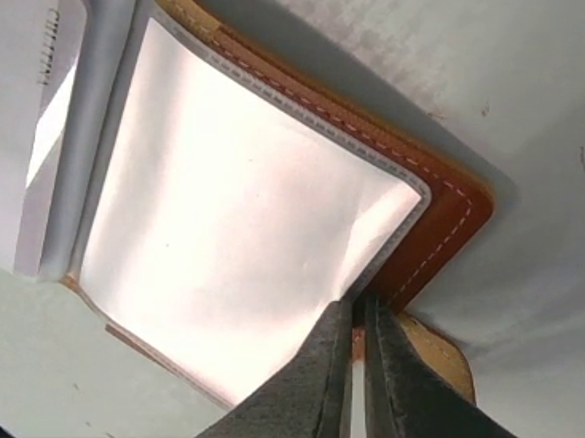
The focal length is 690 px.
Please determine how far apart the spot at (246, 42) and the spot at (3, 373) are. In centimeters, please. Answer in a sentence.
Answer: The 3D distance between the spot at (246, 42) and the spot at (3, 373) comes to 18.0 cm.
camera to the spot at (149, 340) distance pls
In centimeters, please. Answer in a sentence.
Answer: Seen from the camera, the spot at (149, 340) lies at a depth of 18.5 cm.
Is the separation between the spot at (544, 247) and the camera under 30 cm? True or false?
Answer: true
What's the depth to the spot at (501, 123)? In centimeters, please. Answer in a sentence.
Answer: In camera coordinates, the spot at (501, 123) has a depth of 11.6 cm.
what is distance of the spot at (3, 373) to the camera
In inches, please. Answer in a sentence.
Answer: The estimated depth of the spot at (3, 373) from the camera is 9.9 in.
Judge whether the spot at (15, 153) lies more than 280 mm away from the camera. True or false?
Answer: false
